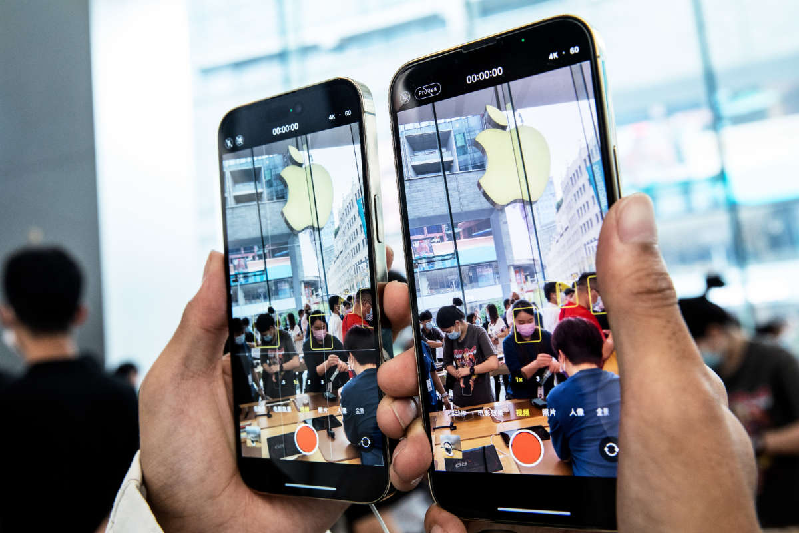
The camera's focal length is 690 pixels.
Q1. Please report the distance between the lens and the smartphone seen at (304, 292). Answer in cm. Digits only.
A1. 24.4

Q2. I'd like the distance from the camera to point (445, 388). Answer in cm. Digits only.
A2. 22.9

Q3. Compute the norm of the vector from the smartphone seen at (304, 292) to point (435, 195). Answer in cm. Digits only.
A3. 5.8

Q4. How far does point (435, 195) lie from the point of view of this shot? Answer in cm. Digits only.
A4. 22.9

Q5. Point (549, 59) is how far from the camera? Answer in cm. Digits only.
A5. 21.1

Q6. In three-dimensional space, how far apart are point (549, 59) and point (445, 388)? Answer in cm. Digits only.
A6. 10.9

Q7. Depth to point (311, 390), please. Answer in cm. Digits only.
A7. 24.4

